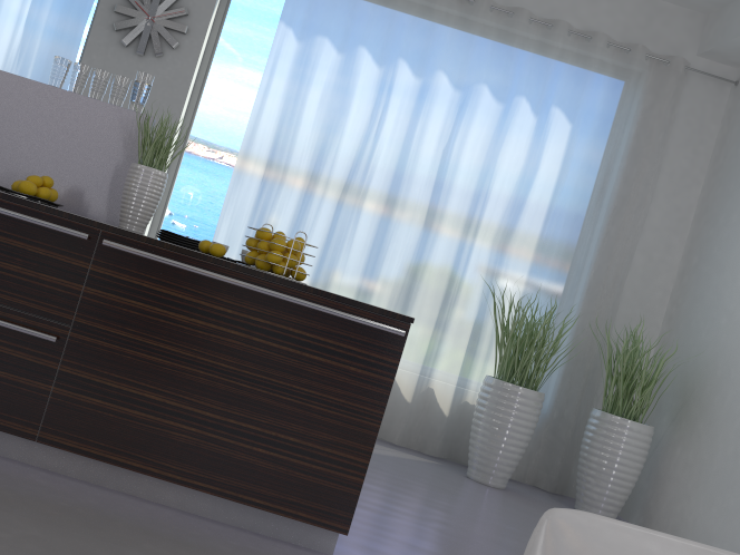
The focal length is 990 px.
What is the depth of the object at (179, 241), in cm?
401.4
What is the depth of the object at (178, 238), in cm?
401.5
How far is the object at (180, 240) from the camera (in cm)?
401.5
